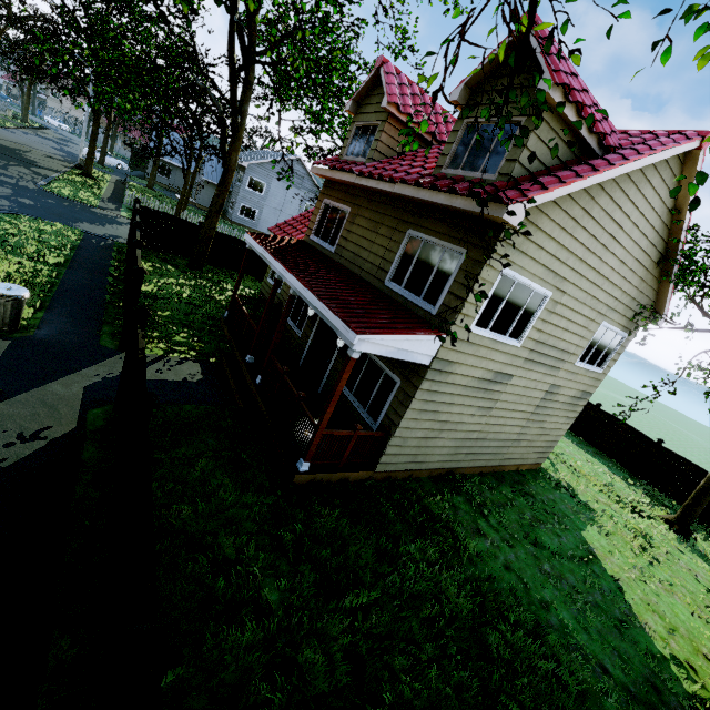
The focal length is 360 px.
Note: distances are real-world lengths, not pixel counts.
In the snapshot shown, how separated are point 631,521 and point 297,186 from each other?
41613 mm

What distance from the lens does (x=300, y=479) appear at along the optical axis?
7.05m

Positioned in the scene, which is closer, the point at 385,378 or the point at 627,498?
the point at 385,378

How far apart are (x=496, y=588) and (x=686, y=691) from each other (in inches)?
147

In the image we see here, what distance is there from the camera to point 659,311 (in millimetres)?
10805

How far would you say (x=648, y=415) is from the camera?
1512 inches

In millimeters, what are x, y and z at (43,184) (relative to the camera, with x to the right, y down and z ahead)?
(-19230, -10523, 21938)

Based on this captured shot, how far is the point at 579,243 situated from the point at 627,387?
7067cm

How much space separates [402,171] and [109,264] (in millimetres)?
12414

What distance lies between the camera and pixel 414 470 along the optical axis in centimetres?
892

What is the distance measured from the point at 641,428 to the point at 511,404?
28.0 metres

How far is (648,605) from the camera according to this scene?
8.25 metres

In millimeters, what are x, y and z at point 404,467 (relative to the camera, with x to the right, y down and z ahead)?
(1194, 2723, 8586)

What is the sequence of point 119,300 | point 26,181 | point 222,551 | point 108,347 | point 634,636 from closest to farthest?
point 222,551
point 634,636
point 108,347
point 119,300
point 26,181

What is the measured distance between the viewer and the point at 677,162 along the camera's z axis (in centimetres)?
783

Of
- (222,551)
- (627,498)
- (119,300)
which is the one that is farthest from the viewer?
(627,498)

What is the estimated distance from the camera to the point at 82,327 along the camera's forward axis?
9352 millimetres

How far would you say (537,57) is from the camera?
6332mm

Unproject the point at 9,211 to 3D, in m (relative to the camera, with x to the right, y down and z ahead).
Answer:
(-14.91, -6.20, 15.31)

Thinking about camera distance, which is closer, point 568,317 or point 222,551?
point 222,551

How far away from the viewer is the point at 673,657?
7.10m

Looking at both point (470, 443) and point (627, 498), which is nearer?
point (470, 443)

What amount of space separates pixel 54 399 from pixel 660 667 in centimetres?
1257
